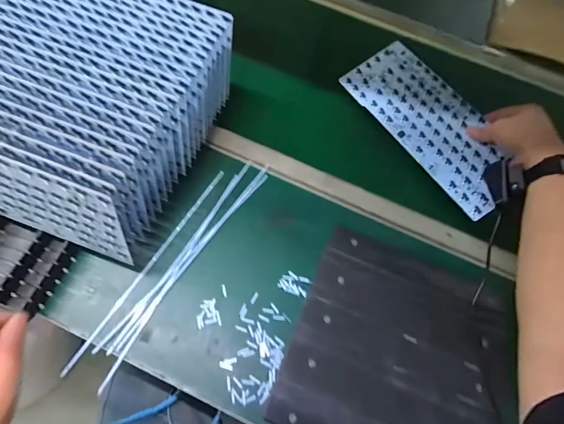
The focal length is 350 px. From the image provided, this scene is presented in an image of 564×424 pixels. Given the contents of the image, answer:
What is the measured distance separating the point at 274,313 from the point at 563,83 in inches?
27.20

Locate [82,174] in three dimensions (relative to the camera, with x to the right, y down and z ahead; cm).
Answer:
(-18.9, -3.5, 33.4)

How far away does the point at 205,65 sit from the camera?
427mm

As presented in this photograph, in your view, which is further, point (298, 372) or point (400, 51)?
point (400, 51)

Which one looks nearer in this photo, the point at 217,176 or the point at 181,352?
the point at 181,352

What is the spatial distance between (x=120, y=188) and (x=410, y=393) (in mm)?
387

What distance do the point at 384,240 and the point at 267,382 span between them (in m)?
0.225

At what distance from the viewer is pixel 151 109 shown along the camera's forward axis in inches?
15.11

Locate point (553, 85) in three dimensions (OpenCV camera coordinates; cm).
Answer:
(51.8, -24.1, 67.5)

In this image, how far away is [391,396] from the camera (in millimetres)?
400

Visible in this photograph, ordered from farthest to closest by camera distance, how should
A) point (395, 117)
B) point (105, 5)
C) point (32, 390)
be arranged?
point (32, 390)
point (395, 117)
point (105, 5)

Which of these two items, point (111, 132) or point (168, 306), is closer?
point (111, 132)

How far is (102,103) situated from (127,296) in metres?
0.223

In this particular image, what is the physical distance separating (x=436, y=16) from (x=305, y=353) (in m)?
0.831

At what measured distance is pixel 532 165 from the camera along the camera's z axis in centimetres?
40.5

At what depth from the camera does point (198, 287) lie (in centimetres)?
43.9

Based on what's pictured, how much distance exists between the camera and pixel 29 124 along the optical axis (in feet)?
1.178

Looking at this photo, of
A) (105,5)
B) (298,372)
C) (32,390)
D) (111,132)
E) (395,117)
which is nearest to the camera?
(111,132)

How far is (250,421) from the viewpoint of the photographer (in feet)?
1.259

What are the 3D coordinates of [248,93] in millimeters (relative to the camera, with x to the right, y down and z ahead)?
(-65, -232, 696)

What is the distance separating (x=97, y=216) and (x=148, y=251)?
0.109 meters

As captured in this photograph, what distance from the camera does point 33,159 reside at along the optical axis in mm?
340

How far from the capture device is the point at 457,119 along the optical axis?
533 millimetres
